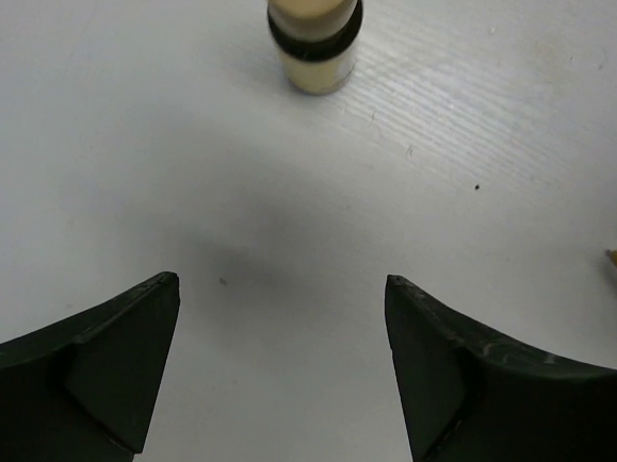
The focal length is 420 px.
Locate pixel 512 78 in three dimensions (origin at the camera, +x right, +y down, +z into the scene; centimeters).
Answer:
(12.3, -9.3, 25.6)

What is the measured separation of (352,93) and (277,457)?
276mm

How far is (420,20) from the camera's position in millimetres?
252

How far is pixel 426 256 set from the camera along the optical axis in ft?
0.929

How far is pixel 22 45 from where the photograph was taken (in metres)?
0.266

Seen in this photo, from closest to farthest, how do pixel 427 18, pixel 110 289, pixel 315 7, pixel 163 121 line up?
pixel 315 7, pixel 427 18, pixel 163 121, pixel 110 289

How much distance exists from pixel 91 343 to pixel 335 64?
141mm

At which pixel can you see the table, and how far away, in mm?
[123,135], 275 mm

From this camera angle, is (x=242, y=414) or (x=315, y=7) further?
(x=242, y=414)

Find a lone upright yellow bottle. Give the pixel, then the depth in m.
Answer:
[315,39], 0.138 m

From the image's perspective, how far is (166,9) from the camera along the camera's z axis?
257mm

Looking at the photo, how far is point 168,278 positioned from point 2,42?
244 mm

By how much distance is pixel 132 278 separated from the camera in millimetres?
297

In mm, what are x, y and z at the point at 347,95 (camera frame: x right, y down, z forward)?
(24, -85, 263)

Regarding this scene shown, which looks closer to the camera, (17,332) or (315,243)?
(315,243)

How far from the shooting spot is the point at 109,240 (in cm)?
29.2

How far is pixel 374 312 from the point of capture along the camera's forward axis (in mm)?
294

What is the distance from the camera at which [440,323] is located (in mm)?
97

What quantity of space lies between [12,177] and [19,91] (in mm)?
60
